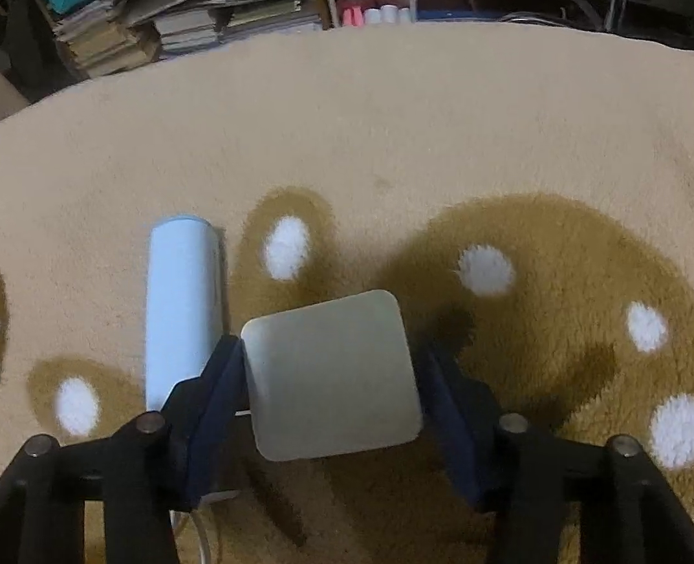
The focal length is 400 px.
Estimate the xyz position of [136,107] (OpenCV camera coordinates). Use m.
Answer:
(-0.150, -0.123, 0.236)

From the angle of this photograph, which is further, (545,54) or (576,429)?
(545,54)

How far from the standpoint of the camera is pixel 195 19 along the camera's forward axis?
2.457 ft

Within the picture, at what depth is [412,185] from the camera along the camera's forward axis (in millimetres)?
168

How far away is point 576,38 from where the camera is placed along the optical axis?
21.4cm

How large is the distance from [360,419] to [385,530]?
47 millimetres

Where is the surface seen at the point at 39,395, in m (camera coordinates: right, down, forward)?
(-0.148, 0.060, 0.146)

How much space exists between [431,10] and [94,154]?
112.5 cm

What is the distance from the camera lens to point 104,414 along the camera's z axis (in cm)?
14.1

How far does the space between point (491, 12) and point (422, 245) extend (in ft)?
3.881

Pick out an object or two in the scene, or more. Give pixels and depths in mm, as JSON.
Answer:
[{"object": "small white rounded block", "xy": [333, 374], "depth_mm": 110}, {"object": "patterned blanket", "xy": [462, 125], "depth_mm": 181}, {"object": "pale blue cylinder", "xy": [182, 312], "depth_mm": 134}]

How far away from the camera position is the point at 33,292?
6.78 inches

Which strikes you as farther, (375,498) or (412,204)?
(412,204)

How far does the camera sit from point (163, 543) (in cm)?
4.5

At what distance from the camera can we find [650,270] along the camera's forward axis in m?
0.131

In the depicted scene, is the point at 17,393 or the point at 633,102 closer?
the point at 17,393

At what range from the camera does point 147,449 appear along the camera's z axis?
0.065 m

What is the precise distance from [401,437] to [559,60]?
23.9 centimetres
